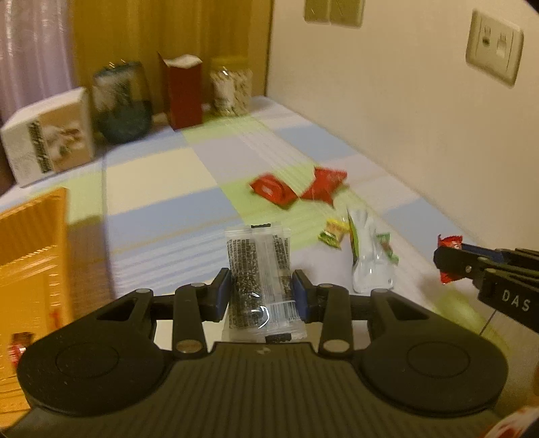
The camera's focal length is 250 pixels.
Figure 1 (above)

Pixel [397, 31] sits 29 cm from the camera.
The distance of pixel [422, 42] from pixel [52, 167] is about 68 cm.
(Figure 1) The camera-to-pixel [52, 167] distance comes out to 35 cm.
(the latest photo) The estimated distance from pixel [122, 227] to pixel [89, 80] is 40 cm.
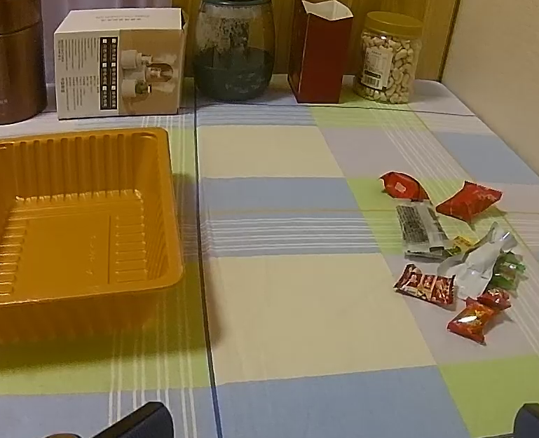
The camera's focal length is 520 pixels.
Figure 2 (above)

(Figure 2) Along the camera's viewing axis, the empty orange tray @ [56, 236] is 50 cm out.
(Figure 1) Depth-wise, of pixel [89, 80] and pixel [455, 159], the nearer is pixel [455, 159].
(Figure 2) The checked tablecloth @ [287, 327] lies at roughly 42 cm from the camera.
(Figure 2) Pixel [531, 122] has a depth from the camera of 69 cm.
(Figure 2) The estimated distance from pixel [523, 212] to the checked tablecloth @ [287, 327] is 35 cm.
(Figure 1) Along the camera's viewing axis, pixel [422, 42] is 27 cm out.
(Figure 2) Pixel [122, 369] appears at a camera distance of 37 cm.
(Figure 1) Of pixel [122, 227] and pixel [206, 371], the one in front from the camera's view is pixel [206, 371].
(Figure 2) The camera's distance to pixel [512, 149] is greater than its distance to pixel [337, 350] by 34 cm.
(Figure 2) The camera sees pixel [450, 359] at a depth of 39 cm.
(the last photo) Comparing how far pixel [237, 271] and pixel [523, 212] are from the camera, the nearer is pixel [237, 271].
